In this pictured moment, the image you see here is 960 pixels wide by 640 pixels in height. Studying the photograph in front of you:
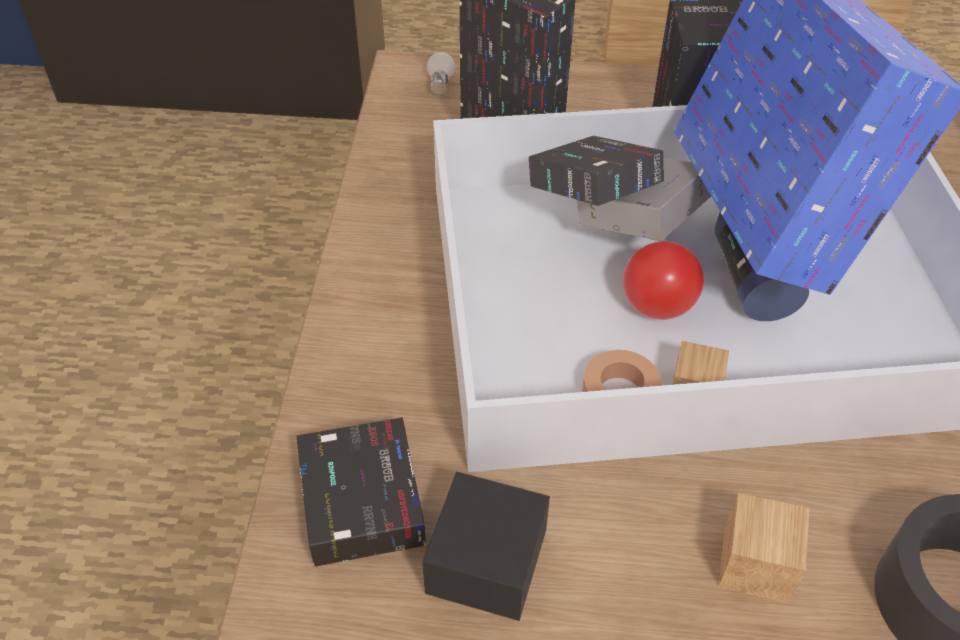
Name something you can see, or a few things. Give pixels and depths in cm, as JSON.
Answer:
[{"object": "box", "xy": [651, 205], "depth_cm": 75.9}]

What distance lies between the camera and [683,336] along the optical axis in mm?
778

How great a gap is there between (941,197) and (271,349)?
1446mm

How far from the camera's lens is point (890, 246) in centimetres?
84.5

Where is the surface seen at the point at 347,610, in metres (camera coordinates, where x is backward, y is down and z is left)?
(-0.631, 0.183, 0.084)

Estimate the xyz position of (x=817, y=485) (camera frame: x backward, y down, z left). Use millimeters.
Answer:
(-693, 115, -234)

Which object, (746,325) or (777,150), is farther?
(746,325)

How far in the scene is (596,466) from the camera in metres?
0.702

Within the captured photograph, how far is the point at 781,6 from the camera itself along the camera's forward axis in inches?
28.18

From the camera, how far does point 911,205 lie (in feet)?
2.756

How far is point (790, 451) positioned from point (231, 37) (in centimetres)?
195.8

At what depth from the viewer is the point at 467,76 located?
884mm

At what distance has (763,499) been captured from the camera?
0.634 meters

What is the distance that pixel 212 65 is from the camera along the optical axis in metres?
2.396

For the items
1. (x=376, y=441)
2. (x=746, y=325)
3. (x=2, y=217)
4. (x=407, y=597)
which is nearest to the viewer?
(x=407, y=597)

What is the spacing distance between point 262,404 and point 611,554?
4.422ft

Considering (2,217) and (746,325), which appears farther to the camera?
(2,217)

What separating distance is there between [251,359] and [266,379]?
0.204 ft
